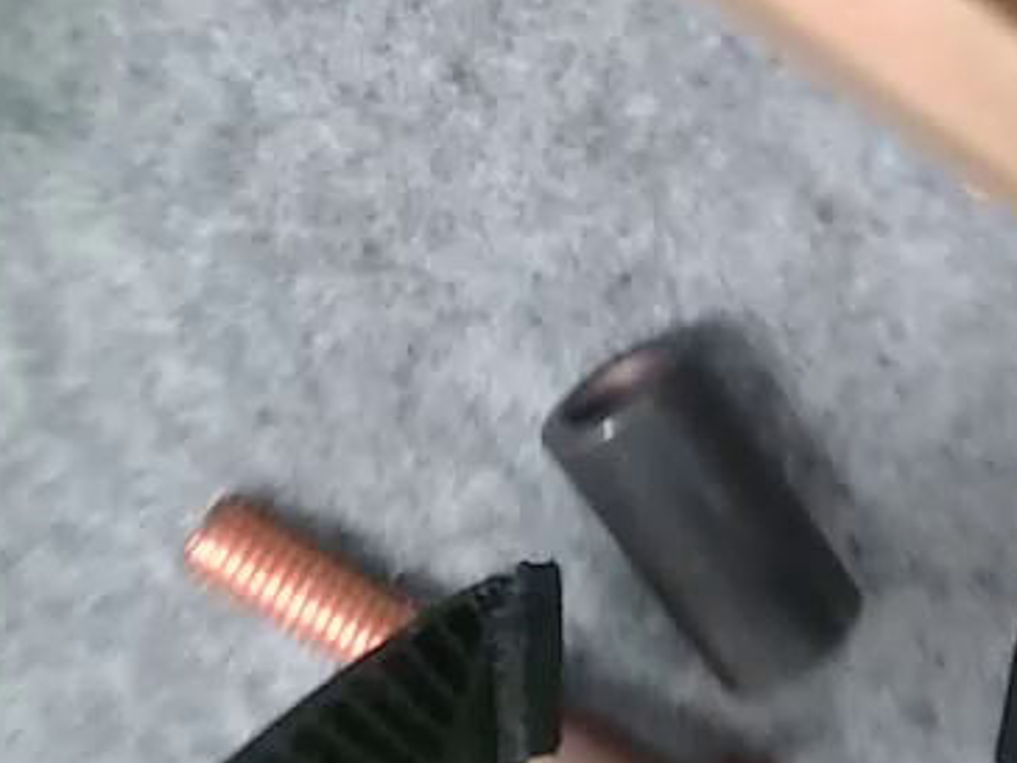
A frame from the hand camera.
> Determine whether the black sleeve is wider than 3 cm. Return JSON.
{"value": false}
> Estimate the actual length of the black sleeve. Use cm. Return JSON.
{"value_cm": 3.7}
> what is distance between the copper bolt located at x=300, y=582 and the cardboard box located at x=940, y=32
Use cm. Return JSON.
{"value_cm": 9.4}
